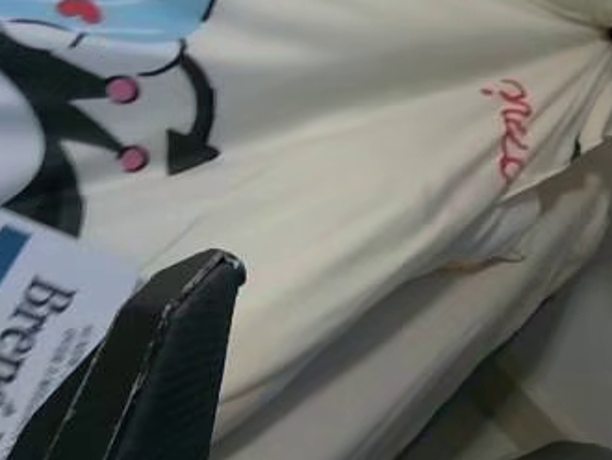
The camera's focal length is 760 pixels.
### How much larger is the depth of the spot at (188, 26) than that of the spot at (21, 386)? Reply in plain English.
Roughly 3.6 inches.

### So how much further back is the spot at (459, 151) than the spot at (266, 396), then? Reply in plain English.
Looks like 3.4 inches.

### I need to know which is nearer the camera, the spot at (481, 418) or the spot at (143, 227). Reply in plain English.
Going with the spot at (143, 227).

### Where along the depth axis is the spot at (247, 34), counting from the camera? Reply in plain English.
That's 12.1 inches.

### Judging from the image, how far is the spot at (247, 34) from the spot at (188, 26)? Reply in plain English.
Around 1.0 inches.

